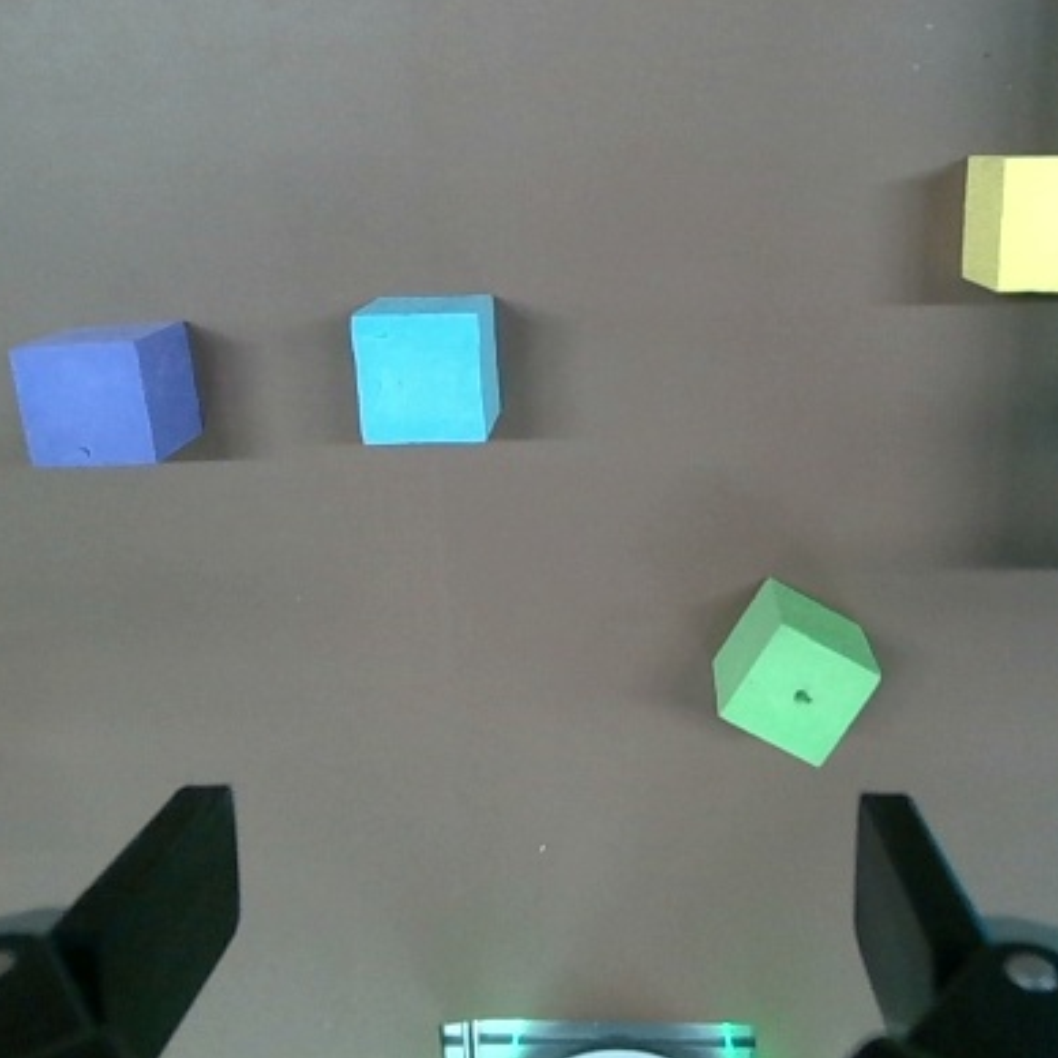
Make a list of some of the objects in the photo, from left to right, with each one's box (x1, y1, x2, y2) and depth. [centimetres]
1. purple-blue cube: [11, 322, 202, 466], 49.6 cm
2. light blue cube: [352, 294, 502, 444], 48.8 cm
3. green cube: [714, 578, 881, 766], 52.2 cm

